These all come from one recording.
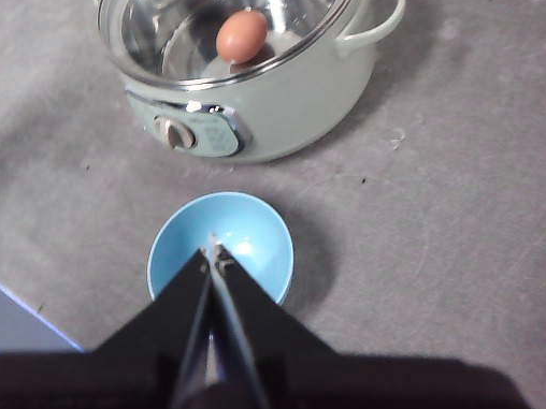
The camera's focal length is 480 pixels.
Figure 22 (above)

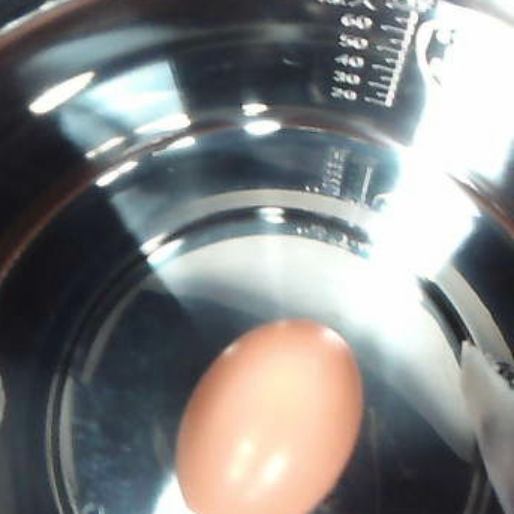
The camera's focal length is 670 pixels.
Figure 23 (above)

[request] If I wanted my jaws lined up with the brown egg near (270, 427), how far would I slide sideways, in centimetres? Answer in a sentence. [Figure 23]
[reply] The lateral shift required before the jaws line up with the brown egg near (270, 427) is 0.8 centimeters right.
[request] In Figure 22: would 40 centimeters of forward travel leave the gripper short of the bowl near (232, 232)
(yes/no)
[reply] no
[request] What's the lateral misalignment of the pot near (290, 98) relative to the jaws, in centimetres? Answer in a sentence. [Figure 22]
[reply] I need to move sideways to line up with the pot near (290, 98), and the move is 6.3 centimeters right.
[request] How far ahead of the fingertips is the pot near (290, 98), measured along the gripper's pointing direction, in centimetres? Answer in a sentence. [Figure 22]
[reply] The remaining forward travel before the fingers are even with the pot near (290, 98) is 26.4 centimeters.
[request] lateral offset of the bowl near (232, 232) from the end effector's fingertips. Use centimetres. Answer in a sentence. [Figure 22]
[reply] Measured left/right from the fingertips, the bowl near (232, 232) sits 1.9 centimeters right.
